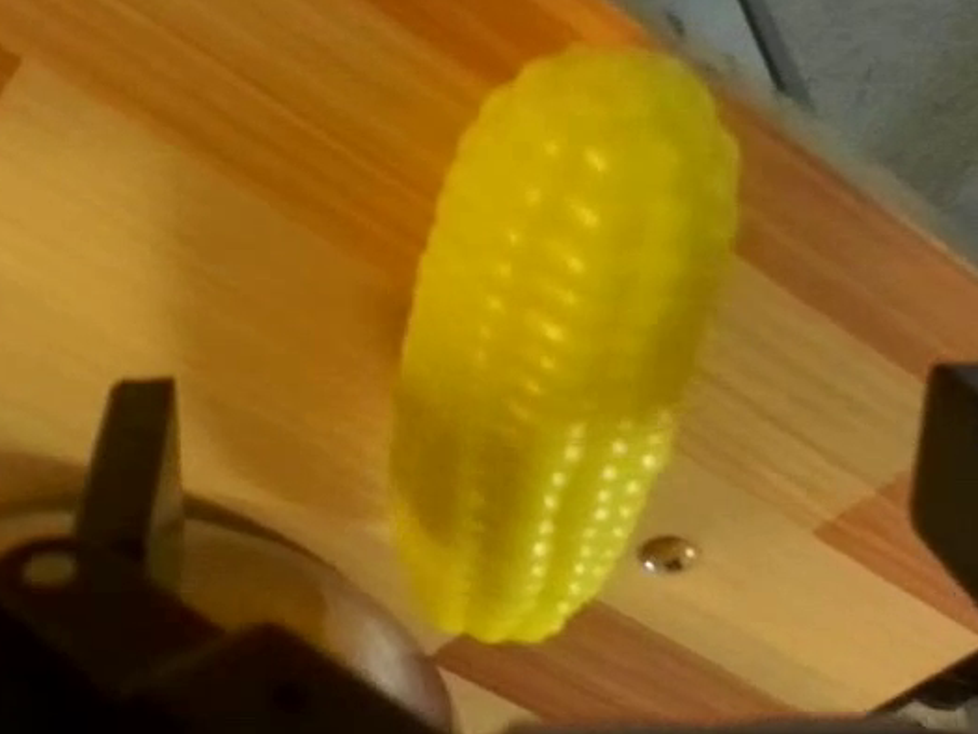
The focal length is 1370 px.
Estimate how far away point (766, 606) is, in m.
0.214
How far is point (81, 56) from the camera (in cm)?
16.2
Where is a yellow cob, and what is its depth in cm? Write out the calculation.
Position in the image: (574, 263)
Opposite edges: (414, 300), (686, 383)
Apparent span = sqrt((686 - 414)^2 + (383 - 300)^2) = 284 px
Real span ≈ 3.2 cm
Depth = focal length * real span / apparent span = 1370 * 3.2 / 284 = 15.4 cm
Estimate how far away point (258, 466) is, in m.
0.202
